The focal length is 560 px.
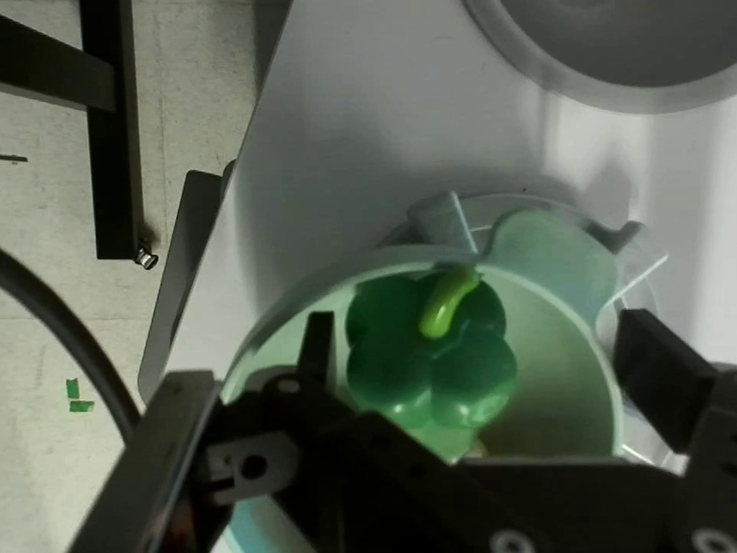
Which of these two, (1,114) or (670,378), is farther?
(1,114)

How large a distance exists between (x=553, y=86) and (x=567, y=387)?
0.378ft

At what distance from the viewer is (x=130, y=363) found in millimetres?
1134

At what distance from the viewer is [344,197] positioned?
21.9 centimetres

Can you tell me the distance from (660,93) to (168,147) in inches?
39.61

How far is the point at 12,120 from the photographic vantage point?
106.9 centimetres

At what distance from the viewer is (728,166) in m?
0.218

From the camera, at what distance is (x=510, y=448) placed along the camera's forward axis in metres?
0.177

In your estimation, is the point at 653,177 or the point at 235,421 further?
the point at 653,177

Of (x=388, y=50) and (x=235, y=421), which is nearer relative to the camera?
(x=235, y=421)

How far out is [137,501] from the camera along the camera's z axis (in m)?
0.085

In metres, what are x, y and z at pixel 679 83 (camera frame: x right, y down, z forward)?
(0.118, -0.073, 0.212)

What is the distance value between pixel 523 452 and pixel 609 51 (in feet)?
0.506

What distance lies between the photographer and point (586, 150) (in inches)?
8.56

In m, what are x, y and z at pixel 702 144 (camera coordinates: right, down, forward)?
(0.130, -0.052, 0.217)

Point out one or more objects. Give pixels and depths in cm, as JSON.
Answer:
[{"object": "pale green pot", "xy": [611, 400], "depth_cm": 15.0}, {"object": "green toy", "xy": [427, 361], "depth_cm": 14.7}]

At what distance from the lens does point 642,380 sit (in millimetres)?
138

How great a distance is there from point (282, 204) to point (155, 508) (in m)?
0.149
